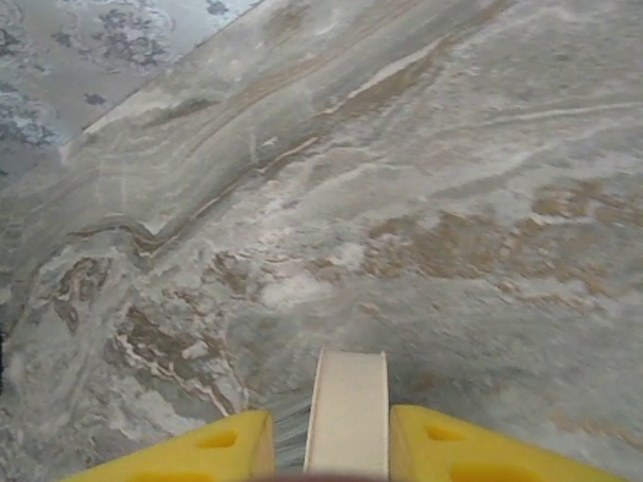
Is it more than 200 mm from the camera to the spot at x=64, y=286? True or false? true
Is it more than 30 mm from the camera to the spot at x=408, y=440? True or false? true
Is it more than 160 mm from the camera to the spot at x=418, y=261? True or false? true
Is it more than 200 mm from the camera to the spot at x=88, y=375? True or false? true
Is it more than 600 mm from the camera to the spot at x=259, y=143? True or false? false
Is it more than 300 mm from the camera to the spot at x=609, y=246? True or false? false
